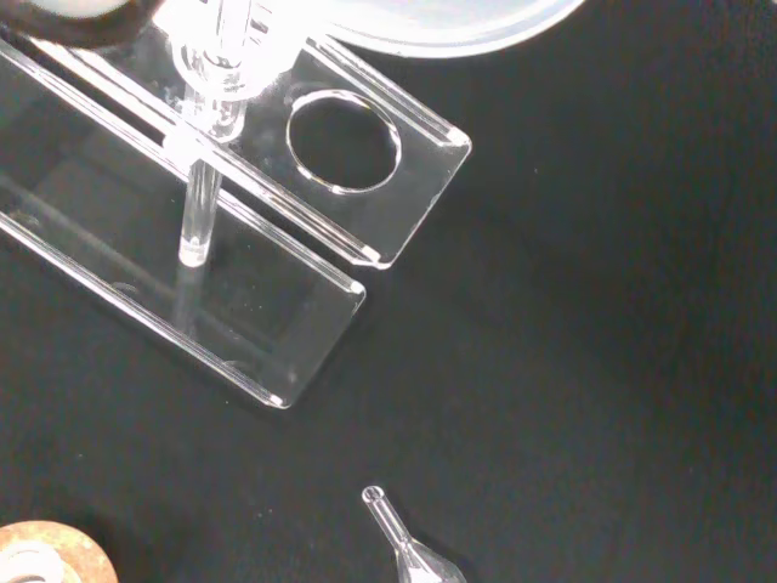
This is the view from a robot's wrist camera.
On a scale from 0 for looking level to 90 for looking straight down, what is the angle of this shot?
62°
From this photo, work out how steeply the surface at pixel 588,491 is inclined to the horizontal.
0°
